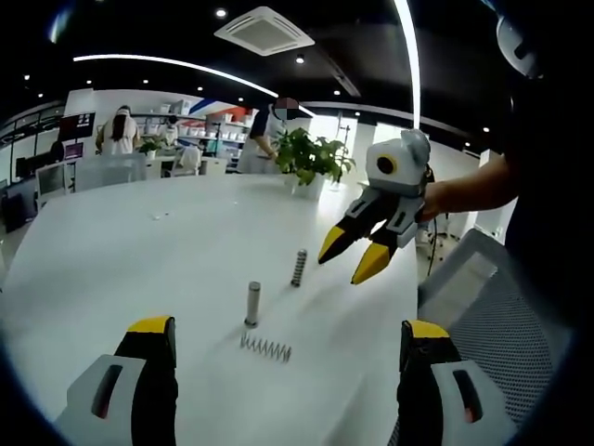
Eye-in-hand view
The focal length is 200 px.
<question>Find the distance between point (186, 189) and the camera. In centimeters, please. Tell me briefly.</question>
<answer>Around 75 centimeters.</answer>
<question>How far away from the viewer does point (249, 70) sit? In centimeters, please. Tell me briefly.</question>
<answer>Estimated at 319 centimeters.</answer>
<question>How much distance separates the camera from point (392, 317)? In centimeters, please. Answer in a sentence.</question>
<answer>That's 24 centimeters.</answer>
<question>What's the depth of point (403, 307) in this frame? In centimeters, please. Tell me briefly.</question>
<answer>26 centimeters, roughly.</answer>
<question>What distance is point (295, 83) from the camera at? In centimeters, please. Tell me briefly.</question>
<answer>Looks like 374 centimeters.</answer>
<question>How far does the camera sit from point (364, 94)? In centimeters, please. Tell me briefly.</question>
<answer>354 centimeters, roughly.</answer>
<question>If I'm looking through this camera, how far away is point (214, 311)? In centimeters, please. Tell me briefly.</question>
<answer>About 21 centimeters.</answer>
